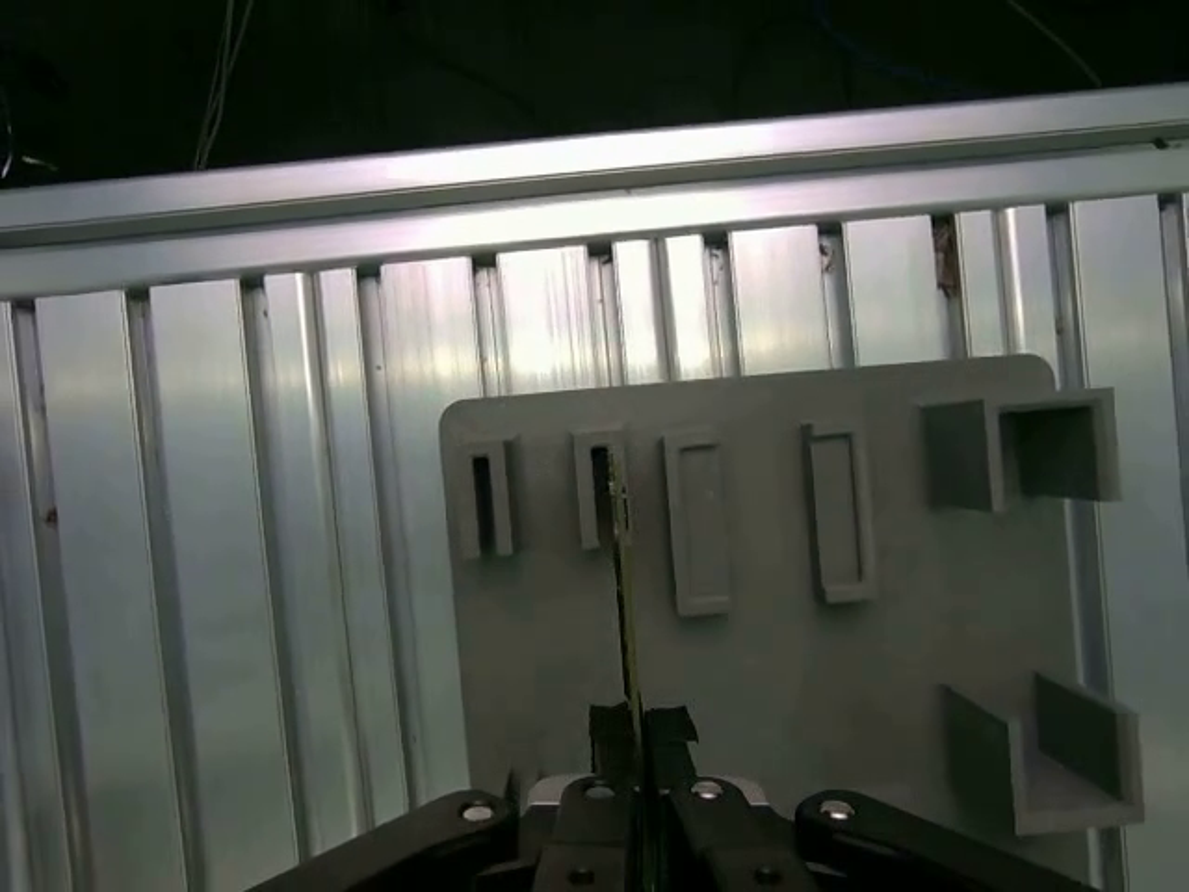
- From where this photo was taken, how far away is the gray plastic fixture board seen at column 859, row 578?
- 9.3 inches
